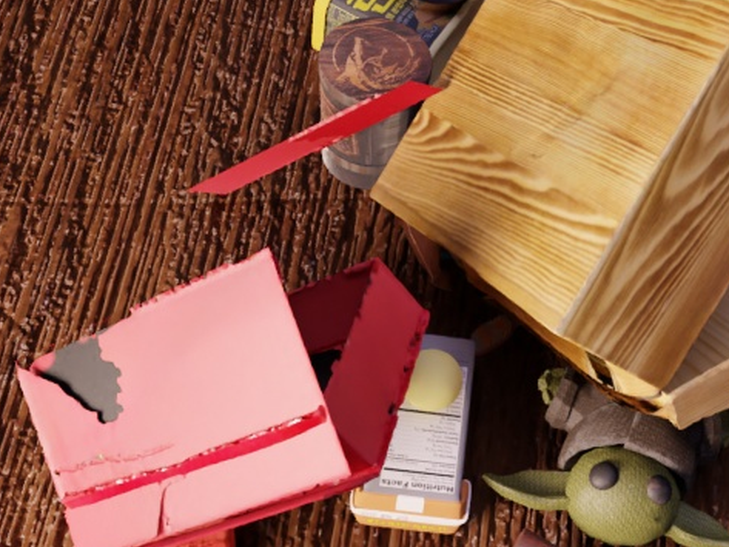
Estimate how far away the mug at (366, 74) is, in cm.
105.5
